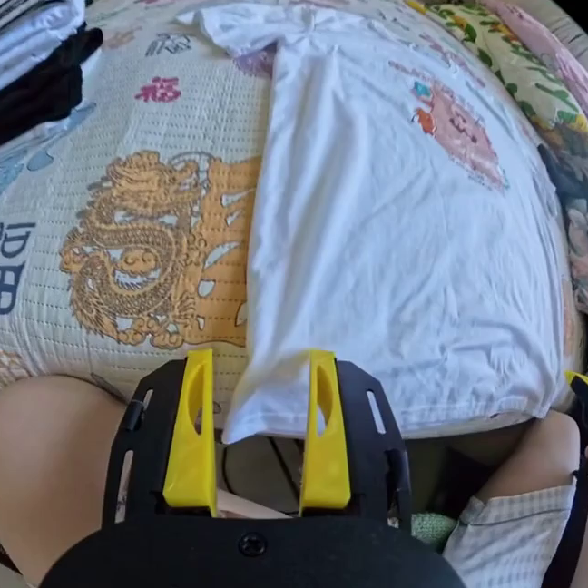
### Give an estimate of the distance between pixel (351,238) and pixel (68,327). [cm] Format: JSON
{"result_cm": 24.5}

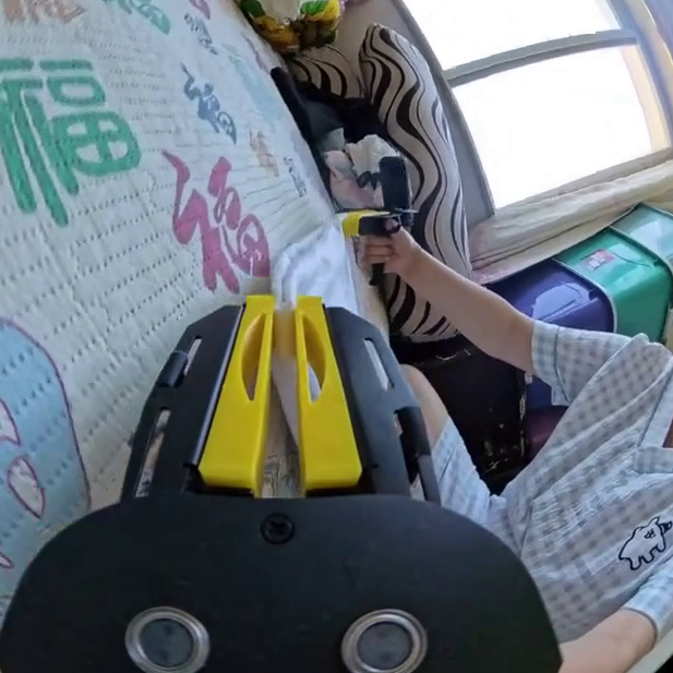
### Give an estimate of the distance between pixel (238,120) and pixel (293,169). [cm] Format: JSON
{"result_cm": 15.4}

